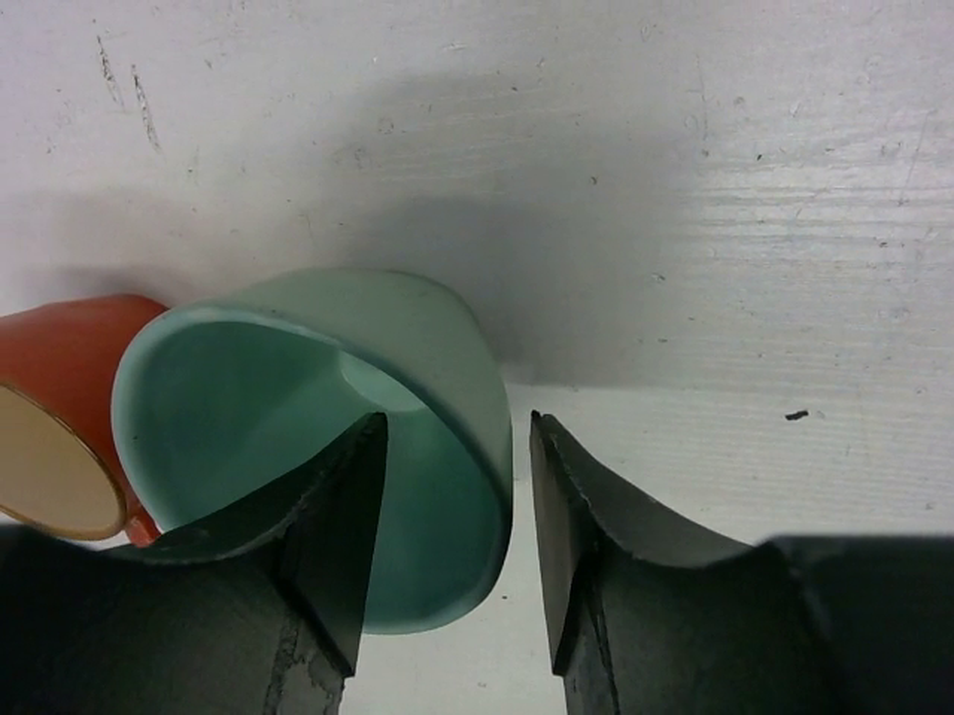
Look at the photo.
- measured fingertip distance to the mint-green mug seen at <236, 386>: 5.6 cm.
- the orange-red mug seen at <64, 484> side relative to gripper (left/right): Left.
